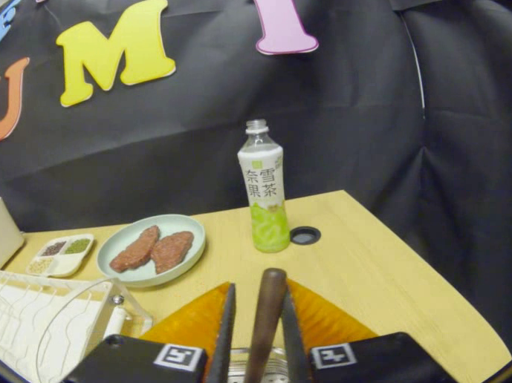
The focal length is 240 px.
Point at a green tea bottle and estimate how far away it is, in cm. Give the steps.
Location: (263, 191)
Edges: (246, 187), (283, 184)
Size in pixels = √((283 − 246)² + (187 − 184)²) = 37 px
Real size ≈ 5.0 cm
Distance = focal length × real size ÷ size in pixels = 240 × 5.0 ÷ 37 = 32.4 cm
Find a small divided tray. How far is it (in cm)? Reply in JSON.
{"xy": [60, 254], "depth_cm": 35.0}
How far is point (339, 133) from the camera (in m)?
0.63
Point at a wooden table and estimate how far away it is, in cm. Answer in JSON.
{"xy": [393, 295], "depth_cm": 23.3}
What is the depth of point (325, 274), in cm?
29.9
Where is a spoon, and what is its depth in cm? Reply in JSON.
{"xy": [267, 318], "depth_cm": 11.1}
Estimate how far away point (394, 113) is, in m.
0.61
